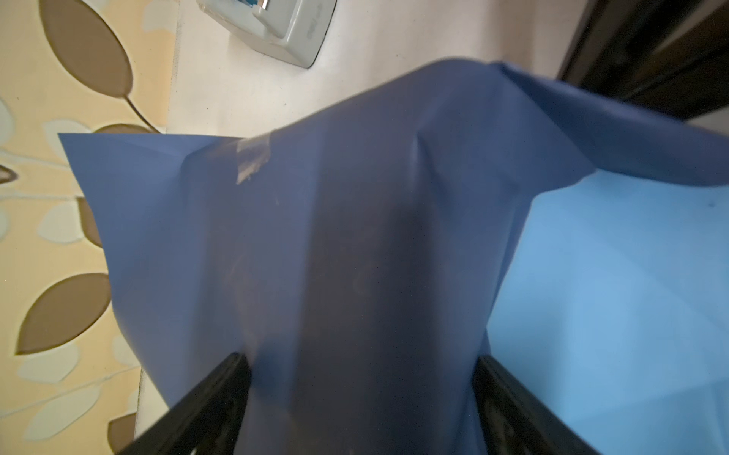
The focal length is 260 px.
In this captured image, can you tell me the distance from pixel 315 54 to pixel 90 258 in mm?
431

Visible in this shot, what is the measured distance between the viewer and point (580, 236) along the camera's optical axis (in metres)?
0.099

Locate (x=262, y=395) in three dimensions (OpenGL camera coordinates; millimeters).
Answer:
(-38, -60, -96)

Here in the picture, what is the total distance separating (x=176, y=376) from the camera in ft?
0.428

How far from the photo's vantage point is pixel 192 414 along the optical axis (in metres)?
0.066

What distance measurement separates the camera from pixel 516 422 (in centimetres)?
7.0

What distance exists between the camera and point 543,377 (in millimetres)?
104

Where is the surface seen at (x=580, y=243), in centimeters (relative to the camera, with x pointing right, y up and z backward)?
(8.4, -0.6, -9.9)

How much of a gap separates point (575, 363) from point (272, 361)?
0.118 meters

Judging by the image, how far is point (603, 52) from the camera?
0.066 m

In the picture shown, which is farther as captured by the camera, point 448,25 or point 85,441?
point 85,441

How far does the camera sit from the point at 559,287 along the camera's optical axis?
0.102 metres

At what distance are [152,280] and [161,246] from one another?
0.064ft

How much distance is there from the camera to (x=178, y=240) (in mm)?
128

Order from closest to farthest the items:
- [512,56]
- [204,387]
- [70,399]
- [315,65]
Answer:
[204,387] < [512,56] < [315,65] < [70,399]

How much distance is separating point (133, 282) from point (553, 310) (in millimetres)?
215

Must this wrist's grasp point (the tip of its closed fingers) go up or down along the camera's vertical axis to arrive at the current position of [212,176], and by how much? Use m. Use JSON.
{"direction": "up", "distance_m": 0.073}

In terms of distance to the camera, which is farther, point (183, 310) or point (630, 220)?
point (183, 310)

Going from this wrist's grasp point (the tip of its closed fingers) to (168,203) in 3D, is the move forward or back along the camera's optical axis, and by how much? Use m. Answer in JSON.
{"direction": "forward", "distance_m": 0.040}

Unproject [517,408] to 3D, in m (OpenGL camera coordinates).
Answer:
(0.042, -0.046, -0.069)

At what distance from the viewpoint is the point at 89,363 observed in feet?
1.252

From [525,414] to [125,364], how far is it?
58.1 cm

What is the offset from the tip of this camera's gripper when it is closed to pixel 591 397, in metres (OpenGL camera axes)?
(0.087, -0.010, -0.002)

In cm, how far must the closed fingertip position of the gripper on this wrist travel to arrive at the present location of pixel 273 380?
3.3

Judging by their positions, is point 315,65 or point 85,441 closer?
point 315,65

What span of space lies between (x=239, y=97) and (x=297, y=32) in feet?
0.379

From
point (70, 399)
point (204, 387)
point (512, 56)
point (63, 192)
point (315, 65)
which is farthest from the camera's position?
point (70, 399)
